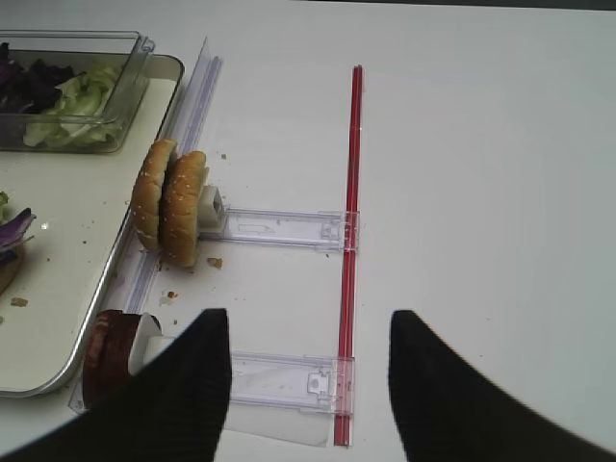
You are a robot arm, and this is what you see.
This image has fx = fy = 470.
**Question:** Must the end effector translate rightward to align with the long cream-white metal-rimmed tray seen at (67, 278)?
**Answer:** No.

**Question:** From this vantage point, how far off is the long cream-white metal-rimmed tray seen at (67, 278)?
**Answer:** 38.0 cm.

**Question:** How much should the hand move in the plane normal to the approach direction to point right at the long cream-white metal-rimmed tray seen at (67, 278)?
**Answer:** Left 19.3 cm; down 11.2 cm.

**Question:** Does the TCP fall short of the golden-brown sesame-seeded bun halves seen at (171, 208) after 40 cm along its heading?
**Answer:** No.

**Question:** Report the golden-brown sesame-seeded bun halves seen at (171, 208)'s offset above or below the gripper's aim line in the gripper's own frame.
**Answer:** Down 4.4 cm.

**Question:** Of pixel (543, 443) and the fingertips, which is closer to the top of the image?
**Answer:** The fingertips.

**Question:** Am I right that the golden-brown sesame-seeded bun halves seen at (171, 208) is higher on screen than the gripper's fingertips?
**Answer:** Yes.

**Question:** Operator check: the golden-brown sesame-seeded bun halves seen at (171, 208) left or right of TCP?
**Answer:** Left.

